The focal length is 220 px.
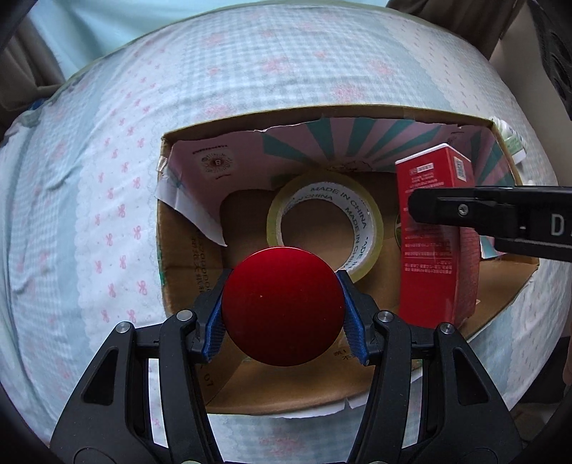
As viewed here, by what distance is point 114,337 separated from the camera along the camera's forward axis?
54 mm

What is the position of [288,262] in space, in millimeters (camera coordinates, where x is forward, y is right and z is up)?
(87, 1, -18)

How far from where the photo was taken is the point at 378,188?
0.687 feet

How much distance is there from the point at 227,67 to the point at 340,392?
1.232 feet

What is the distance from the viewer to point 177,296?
0.102 m

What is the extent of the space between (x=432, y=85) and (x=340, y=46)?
17.2 centimetres

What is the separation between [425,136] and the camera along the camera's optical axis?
0.152 meters

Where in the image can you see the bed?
(89, 214)

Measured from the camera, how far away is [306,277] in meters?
0.086

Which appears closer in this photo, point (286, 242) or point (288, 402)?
point (288, 402)

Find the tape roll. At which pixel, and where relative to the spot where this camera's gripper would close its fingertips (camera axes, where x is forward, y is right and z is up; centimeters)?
(322, 200), offset (7.5, 3.4, 5.2)

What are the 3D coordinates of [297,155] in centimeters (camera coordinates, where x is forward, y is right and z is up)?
(16.3, 0.9, 4.8)

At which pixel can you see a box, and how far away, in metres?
(358, 389), 0.085 metres

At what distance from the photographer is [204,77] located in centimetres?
25.3

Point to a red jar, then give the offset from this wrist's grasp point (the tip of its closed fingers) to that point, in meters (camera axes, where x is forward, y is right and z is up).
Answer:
(282, 307), offset (-0.048, -0.001, 0.000)

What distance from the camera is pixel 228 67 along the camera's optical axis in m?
0.257

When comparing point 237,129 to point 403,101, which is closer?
point 237,129

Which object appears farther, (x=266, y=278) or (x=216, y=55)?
(x=216, y=55)

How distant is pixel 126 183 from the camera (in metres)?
0.211

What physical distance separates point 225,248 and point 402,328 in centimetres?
15.6

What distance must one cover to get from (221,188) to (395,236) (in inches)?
6.75
